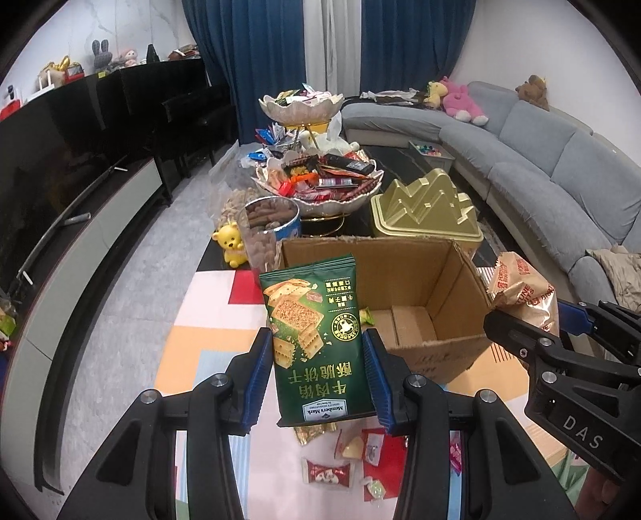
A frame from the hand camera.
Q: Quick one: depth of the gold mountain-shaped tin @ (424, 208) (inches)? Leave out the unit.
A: 14.3
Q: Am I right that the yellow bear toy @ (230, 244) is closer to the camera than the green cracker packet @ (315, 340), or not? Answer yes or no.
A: no
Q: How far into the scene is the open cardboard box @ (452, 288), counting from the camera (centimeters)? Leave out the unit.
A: 30.1
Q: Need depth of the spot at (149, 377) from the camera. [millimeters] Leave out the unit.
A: 695
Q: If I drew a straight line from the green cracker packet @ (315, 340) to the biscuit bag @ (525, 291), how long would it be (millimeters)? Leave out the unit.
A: 113
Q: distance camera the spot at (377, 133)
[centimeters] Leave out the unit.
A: 158.9
